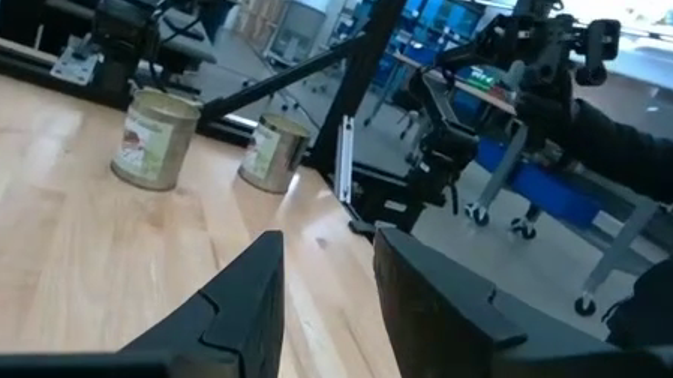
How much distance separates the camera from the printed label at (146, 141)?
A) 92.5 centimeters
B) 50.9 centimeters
B) 50.9 centimeters

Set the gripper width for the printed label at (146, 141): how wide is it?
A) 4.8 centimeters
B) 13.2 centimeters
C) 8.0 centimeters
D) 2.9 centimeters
A) 4.8 centimeters

